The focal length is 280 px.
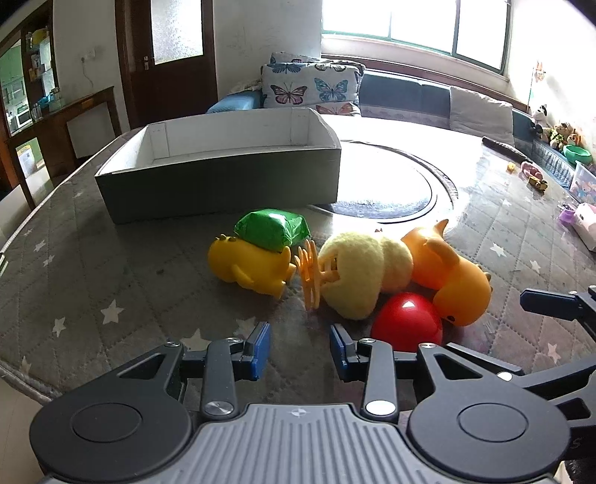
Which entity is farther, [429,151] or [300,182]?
[429,151]

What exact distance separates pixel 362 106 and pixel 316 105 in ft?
1.365

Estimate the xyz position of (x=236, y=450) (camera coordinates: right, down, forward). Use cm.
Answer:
(-1.3, 3.9, 4.7)

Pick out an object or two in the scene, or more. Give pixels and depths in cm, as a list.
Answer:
- table (111, 268): 23.7 cm

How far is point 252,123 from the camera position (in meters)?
0.401

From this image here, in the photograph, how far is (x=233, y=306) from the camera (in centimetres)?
21.2

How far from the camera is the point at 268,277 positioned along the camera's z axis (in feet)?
0.648

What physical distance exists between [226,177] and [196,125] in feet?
0.659

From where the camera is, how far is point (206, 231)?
0.278 m

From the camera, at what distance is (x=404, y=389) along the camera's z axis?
15.9 centimetres

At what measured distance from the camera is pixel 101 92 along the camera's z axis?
150.6 cm

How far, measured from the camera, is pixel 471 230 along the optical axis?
0.962ft

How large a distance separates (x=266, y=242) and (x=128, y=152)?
0.280m

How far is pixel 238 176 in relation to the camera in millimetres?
269

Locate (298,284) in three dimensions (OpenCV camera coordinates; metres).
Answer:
(-0.001, 0.018, 0.228)

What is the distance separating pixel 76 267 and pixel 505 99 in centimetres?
302.1

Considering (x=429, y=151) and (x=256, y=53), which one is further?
(x=256, y=53)
